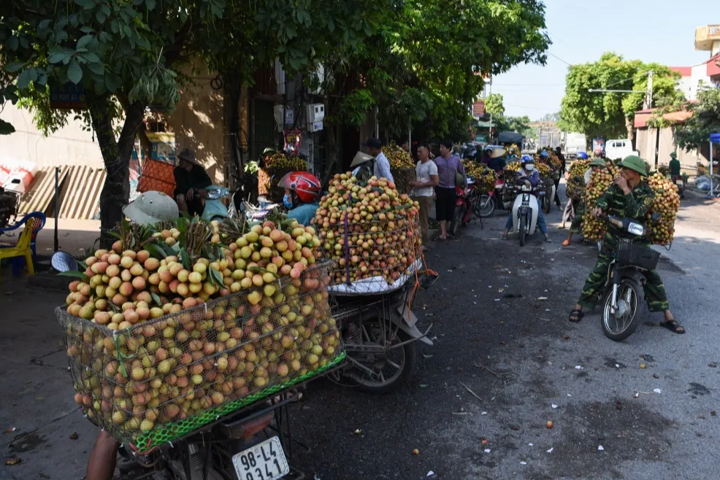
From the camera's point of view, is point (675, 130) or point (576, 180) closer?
point (576, 180)

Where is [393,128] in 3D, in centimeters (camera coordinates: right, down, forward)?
(92, -301, 1716)

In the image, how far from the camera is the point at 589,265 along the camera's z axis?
10.0 meters

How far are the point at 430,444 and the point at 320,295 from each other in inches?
65.8

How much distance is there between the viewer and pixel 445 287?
8.66 metres

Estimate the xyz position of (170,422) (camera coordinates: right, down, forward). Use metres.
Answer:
(-0.81, 0.78, 2.71)

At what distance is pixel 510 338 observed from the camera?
258 inches

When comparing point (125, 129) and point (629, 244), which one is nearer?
point (629, 244)

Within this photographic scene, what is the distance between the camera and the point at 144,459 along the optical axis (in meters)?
3.06

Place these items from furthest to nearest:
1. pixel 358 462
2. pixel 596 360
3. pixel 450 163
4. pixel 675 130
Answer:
pixel 675 130 → pixel 450 163 → pixel 596 360 → pixel 358 462

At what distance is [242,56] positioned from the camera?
8.74 m

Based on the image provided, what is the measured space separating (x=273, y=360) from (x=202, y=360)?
1.27 feet

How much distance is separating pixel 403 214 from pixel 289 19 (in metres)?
2.92

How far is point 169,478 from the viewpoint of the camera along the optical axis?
10.8 ft

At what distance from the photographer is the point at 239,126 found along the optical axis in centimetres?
1211

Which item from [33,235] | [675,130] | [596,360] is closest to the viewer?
[596,360]

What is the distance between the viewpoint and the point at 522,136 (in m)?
46.9

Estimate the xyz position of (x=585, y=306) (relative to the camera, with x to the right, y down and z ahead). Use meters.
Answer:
(2.48, 0.73, 7.00)

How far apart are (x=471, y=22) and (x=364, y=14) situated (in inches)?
371

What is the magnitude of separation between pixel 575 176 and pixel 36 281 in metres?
10.1

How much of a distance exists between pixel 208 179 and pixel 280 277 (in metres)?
6.97

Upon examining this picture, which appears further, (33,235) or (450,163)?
(450,163)

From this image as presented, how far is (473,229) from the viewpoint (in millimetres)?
14304
